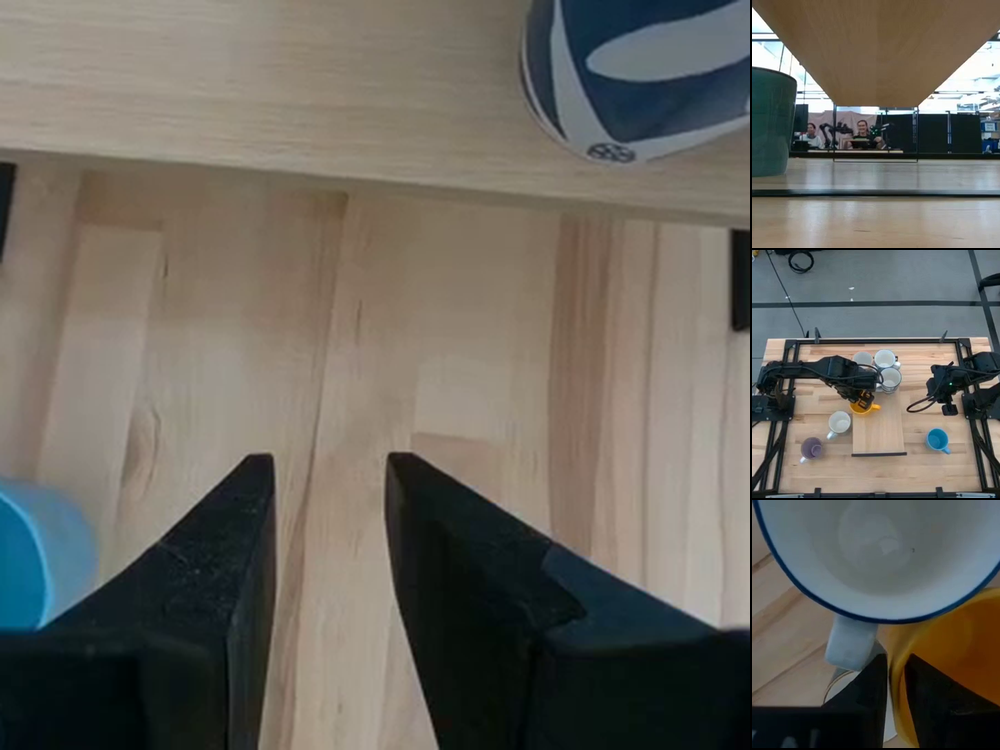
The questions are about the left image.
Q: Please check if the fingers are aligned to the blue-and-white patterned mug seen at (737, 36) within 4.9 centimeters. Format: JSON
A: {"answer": false}
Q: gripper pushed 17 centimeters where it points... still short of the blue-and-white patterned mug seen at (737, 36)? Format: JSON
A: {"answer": false}
